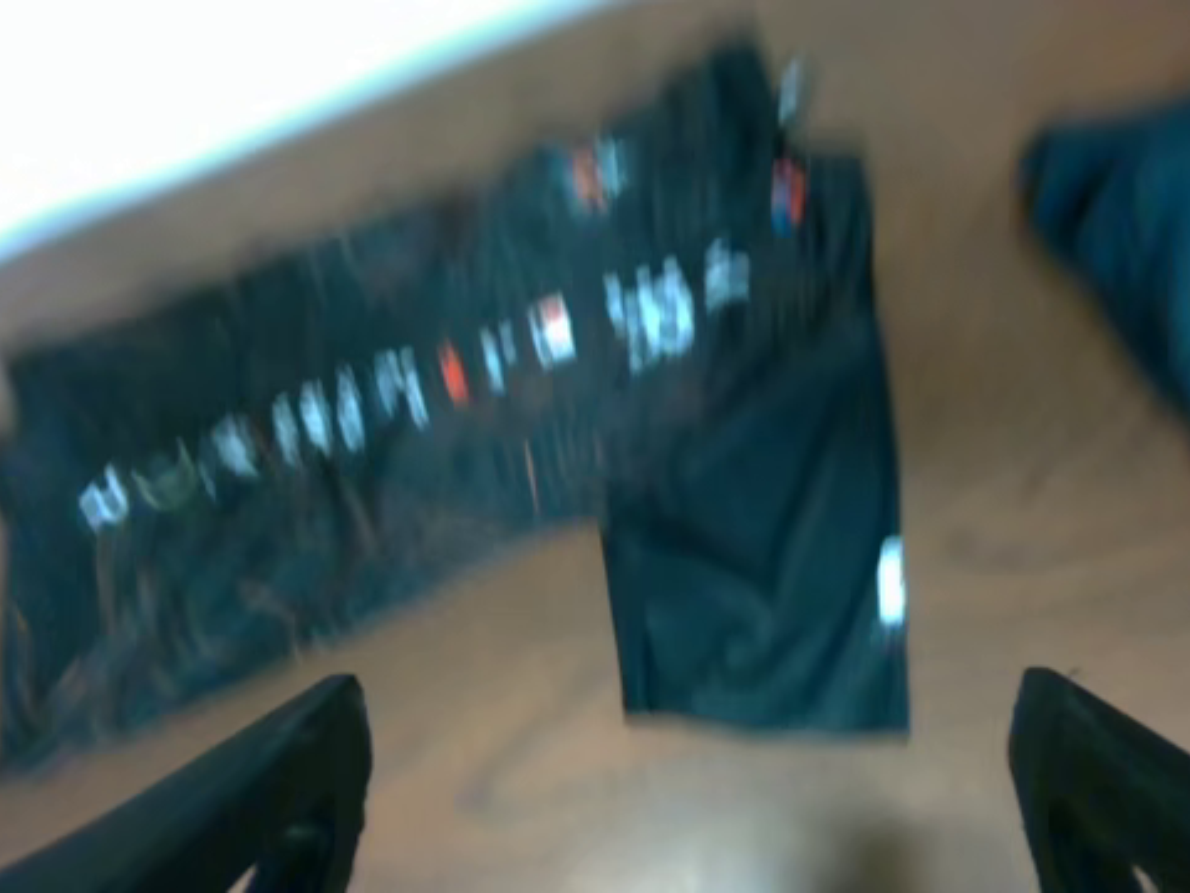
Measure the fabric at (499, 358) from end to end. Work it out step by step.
Physical span ≈ 66.2 cm
Edge pixels: (7, 572), (865, 201)
Span in the image = sqrt((865 - 7)^2 + (572 - 201)^2) = 935 px
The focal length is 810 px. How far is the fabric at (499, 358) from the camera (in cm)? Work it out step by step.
Depth = focal length * physical span / span in the image = 810 * 66.2 / 935 = 57.3 cm
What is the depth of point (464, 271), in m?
0.597
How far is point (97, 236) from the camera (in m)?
0.687
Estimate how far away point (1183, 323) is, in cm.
38.6
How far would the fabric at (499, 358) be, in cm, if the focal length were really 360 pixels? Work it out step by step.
Depth = focal length * physical span / span in the image = 360 * 66.2 / 935 = 25.5 cm
